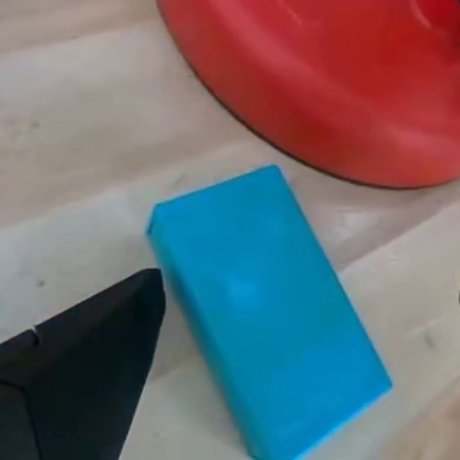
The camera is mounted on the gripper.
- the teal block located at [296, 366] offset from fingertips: Left: 1 cm, down: 1 cm and back: 1 cm.
